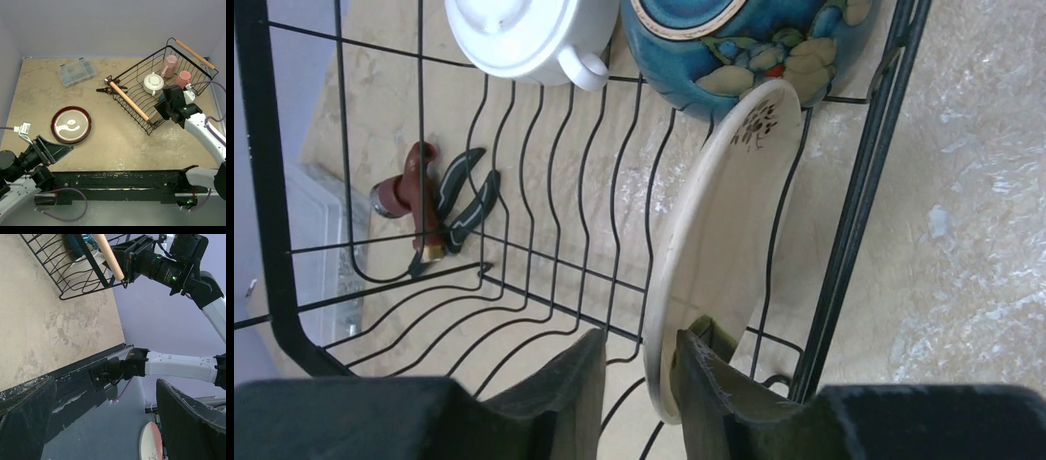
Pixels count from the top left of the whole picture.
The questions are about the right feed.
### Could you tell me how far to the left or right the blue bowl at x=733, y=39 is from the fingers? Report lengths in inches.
Right: 1.5 inches.

